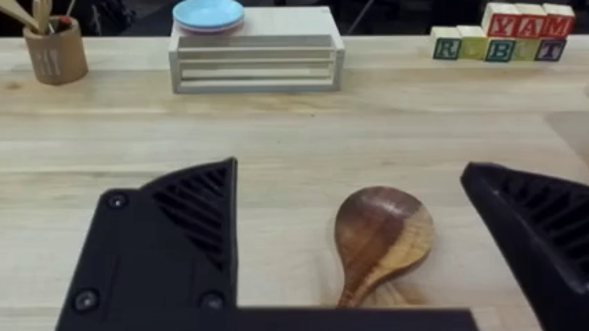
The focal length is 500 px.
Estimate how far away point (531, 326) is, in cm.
32.3
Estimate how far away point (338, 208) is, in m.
0.410
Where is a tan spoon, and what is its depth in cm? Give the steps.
Position in the image: (383, 219)
Endpoints: (338, 248), (432, 244)
Size in pixels = √((432 - 338)² + (248 - 244)²) = 94 px
Real size ≈ 6.9 cm
Distance from the camera = focal length · real size / size in pixels = 500 · 6.9 / 94 = 36.7 cm
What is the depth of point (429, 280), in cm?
35.3
